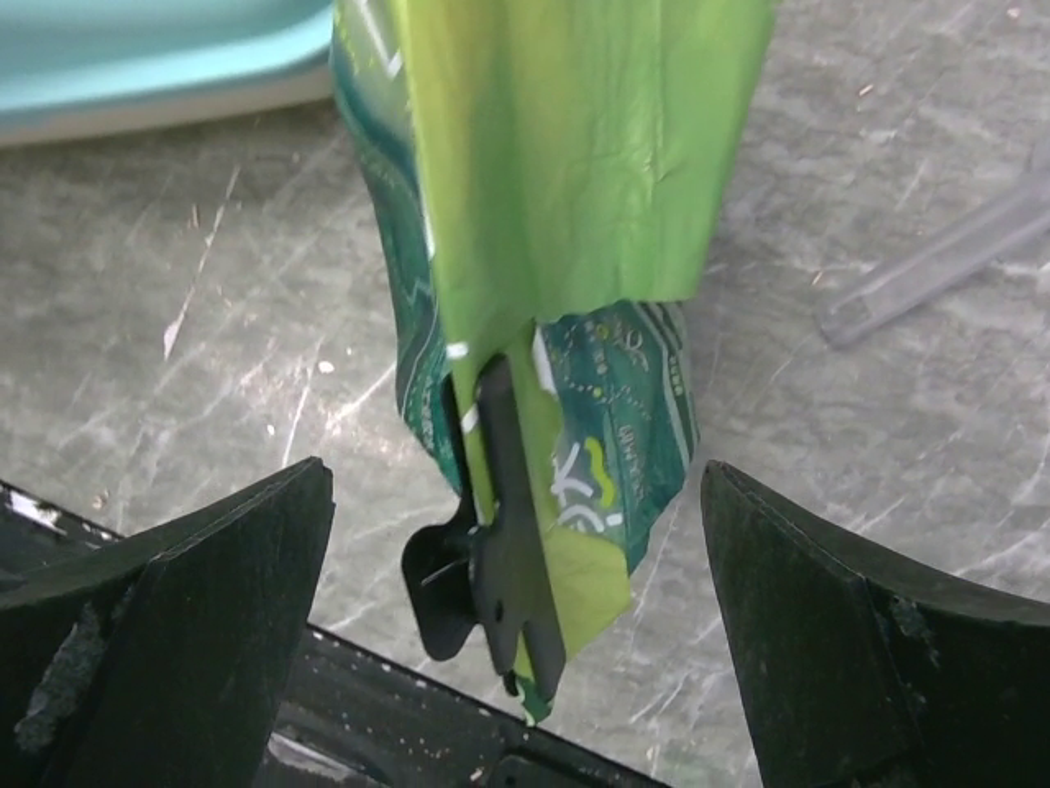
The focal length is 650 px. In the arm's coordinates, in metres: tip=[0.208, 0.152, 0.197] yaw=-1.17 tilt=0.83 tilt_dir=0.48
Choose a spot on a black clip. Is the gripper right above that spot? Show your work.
Black clip: at (471, 573)
Spot straight below the gripper: (521, 460)
Gap right in the picture ≈ -0.009 m
Gap up in the picture ≈ -0.023 m
Picture right, in the arm's axes = (cos(yaw), sin(yaw)) = (cos(-1.17), sin(-1.17)) = (0.390, -0.921)
Picture up, in the arm's axes = (-sin(yaw), cos(yaw)) = (0.921, 0.390)
Move = gap right * picture right + gap up * picture up = -0.009 * (0.390, -0.921) + (-0.023) * (0.921, 0.390) = (-0.025, -0.001) m
Target = tip + move = (0.208, 0.152) + (-0.025, -0.001) = (0.183, 0.151) m
Distance to move = sqrt((-0.025)^2 + (-0.001)^2) = 0.025 m
Lined up (within 0.02 m)? 0.025 >= 0.02, so no
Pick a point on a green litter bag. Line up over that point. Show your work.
Green litter bag: at (545, 143)
Spot straight below the gripper: (521, 460)
Gap right in the picture ≈ 0.006 m
Gap up in the picture ≈ 0.080 m
Picture right, in the arm's axes = (cos(yaw), sin(yaw)) = (cos(-1.17), sin(-1.17)) = (0.390, -0.921)
Picture up, in the arm's axes = (-sin(yaw), cos(yaw)) = (0.921, 0.390)
Move = gap right * picture right + gap up * picture up = 0.006 * (0.390, -0.921) + 0.080 * (0.921, 0.390) = (0.076, 0.026) m
Target = tip + move = (0.208, 0.152) + (0.076, 0.026) = (0.284, 0.178) m
Distance to move = sqrt(0.076^2 + 0.026^2) = 0.080 m
Already lined up (within 0.02 m)? 0.080 >= 0.02, so no
